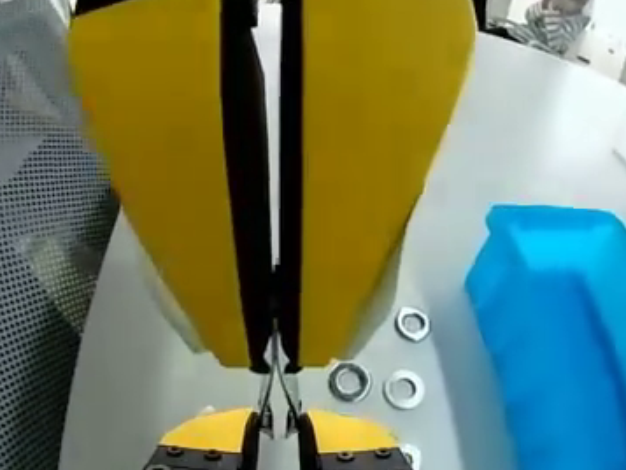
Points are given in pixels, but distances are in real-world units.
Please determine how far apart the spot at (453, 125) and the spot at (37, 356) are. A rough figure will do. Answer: The distance is about 386 mm.
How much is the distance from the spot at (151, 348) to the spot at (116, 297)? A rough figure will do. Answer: Straight line: 38 mm.
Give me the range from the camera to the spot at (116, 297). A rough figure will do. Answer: Roughly 175 mm.
